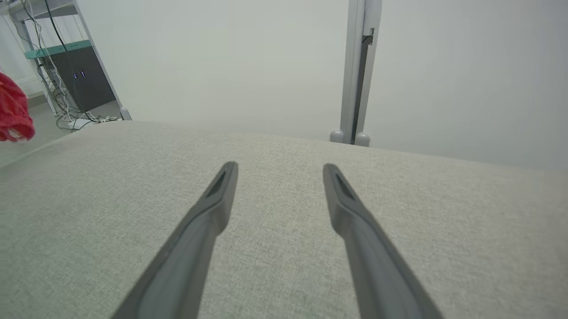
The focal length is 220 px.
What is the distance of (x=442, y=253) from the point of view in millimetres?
172

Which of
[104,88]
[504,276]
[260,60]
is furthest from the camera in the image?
[104,88]

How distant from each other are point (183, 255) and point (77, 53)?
2.181 meters

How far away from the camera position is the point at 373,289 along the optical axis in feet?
0.187

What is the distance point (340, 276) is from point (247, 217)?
0.100 m

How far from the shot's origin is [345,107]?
23.29 inches

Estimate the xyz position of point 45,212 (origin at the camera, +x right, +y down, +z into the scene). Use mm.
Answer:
(-283, 68, 244)

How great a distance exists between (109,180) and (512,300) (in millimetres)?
428

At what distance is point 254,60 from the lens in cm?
62.4

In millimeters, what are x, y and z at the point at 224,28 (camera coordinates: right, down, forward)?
(-164, -363, 609)

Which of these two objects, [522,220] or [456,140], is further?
[456,140]

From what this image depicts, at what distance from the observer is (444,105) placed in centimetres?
49.7

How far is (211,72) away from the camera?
703mm

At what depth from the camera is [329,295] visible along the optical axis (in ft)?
0.497

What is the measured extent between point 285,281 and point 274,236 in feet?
0.138

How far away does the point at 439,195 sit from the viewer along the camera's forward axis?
229 mm

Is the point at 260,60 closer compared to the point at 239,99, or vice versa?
the point at 260,60

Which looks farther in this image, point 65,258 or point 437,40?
point 437,40

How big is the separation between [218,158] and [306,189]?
0.149 m

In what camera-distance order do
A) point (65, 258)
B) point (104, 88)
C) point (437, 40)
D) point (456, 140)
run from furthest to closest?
point (104, 88)
point (456, 140)
point (437, 40)
point (65, 258)

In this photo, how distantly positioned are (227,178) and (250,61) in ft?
2.013

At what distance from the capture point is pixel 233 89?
0.702 meters

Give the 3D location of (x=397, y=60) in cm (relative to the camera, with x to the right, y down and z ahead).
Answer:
(26.3, -22.1, 49.0)
